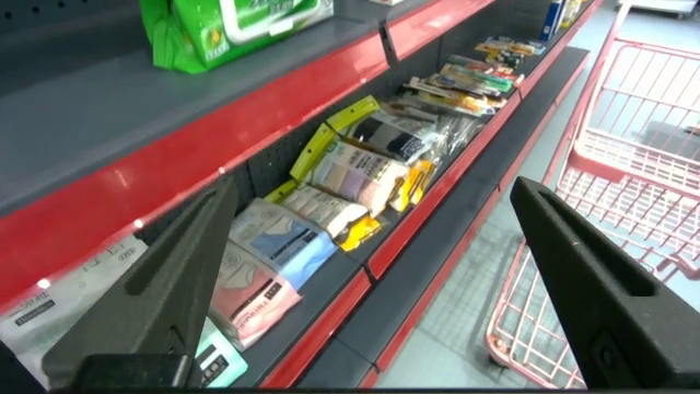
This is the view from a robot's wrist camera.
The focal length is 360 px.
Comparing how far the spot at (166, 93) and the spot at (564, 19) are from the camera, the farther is the spot at (564, 19).
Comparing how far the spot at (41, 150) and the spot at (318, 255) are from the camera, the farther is the spot at (318, 255).
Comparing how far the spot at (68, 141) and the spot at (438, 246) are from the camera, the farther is the spot at (438, 246).
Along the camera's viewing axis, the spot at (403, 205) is 0.757 meters out.
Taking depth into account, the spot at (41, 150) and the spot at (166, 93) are 0.085 meters apart.
